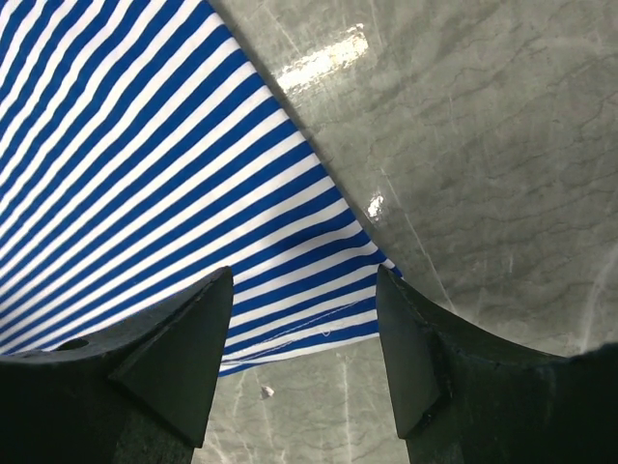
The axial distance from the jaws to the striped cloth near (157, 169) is 50 mm.
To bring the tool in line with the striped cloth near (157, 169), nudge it left.
